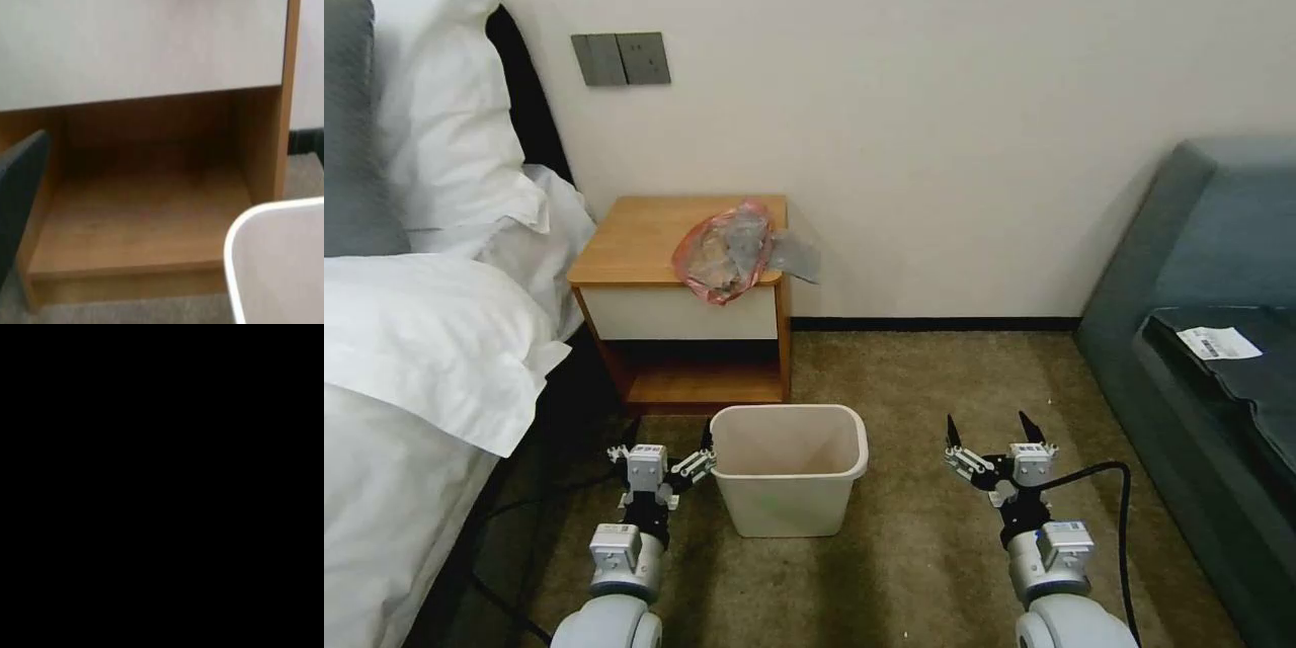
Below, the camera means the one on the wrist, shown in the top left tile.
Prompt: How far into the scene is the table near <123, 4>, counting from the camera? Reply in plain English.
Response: The table near <123, 4> sits 13.7 in from the camera.

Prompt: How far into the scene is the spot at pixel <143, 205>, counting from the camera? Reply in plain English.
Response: The spot at pixel <143, 205> sits 23.2 in from the camera.

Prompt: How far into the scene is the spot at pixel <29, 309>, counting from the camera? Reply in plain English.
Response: The spot at pixel <29, 309> sits 21.3 in from the camera.

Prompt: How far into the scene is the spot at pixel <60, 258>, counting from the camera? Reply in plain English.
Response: The spot at pixel <60, 258> sits 20.6 in from the camera.

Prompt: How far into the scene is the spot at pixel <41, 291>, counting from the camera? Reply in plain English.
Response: The spot at pixel <41, 291> sits 20.9 in from the camera.

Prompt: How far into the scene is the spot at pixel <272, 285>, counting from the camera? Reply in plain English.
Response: The spot at pixel <272, 285> sits 10.5 in from the camera.

